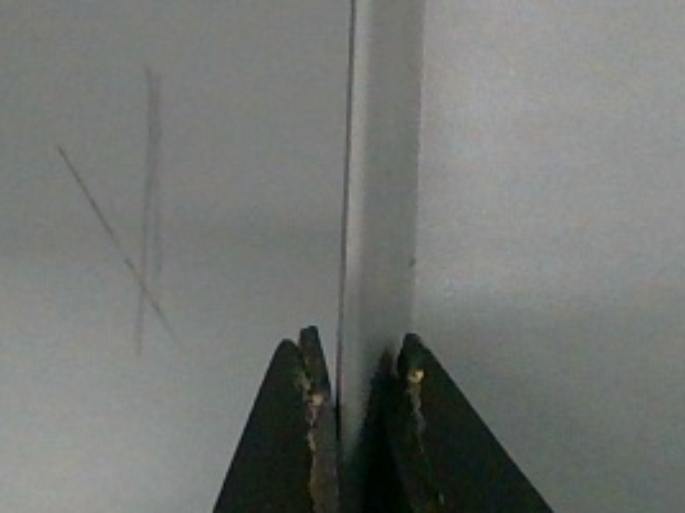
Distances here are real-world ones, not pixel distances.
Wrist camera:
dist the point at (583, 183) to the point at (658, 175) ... 8mm
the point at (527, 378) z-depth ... 108mm
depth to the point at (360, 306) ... 95mm
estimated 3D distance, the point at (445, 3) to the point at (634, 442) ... 49mm
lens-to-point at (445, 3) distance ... 111mm
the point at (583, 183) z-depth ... 110mm
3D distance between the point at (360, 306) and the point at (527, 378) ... 23mm
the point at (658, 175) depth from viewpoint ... 111mm
